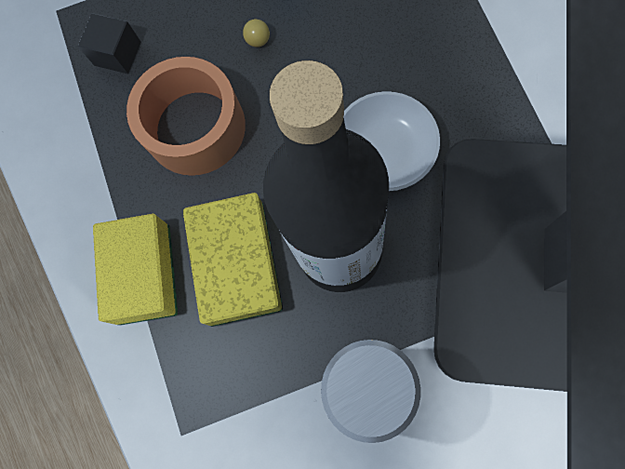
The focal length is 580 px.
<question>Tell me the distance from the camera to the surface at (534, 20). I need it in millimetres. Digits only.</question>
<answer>567</answer>
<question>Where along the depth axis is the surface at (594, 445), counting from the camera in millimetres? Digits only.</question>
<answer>333</answer>
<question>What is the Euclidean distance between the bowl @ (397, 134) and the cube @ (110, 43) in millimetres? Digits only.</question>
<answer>286</answer>
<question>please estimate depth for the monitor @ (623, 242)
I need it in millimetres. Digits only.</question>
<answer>315</answer>
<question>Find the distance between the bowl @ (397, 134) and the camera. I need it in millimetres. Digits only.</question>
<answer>546</answer>
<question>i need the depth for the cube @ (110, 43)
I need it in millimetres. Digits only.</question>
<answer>559</answer>
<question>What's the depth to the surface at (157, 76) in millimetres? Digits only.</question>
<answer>536</answer>
